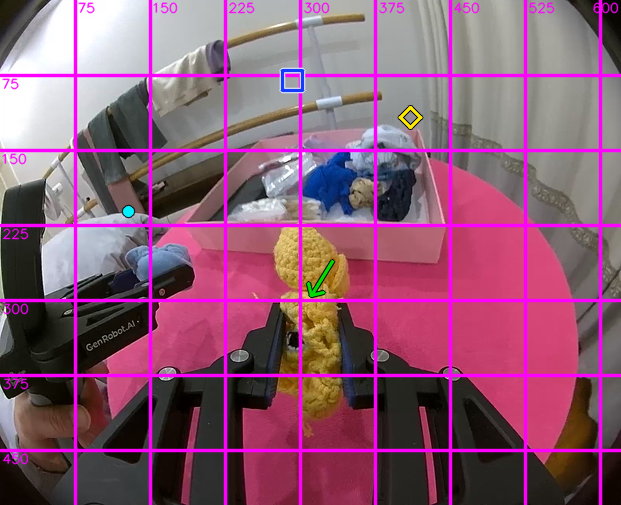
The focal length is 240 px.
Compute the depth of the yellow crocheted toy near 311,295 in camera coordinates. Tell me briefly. It's about 0.109 m away.
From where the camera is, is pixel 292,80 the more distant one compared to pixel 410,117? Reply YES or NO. NO
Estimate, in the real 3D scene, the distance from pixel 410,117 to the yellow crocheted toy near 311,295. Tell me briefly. I get 1.837 m.
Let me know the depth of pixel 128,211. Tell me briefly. 1.259 m from the camera.
